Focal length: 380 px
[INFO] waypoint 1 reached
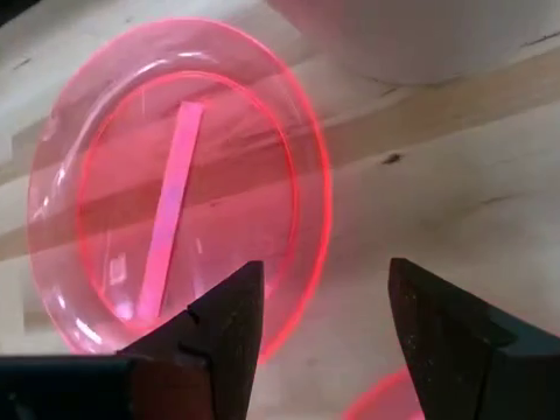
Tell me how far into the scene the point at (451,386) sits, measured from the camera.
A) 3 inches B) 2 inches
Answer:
A
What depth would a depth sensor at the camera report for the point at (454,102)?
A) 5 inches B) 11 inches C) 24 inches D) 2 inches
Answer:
A
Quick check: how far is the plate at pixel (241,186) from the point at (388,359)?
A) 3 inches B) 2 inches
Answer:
A
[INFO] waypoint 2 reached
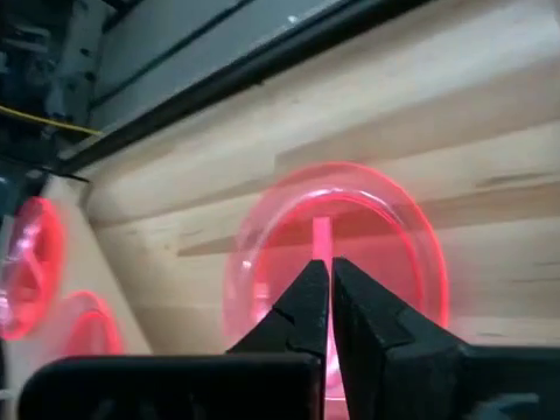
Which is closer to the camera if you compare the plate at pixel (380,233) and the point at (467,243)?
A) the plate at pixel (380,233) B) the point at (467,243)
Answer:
B
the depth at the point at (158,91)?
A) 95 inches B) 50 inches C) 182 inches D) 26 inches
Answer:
A
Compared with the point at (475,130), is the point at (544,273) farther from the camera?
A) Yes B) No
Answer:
B
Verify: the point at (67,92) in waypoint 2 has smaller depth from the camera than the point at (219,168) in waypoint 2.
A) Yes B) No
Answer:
B
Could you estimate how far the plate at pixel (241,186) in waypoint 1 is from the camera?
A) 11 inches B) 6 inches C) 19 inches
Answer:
B
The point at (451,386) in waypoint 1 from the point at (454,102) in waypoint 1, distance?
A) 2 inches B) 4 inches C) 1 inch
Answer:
B
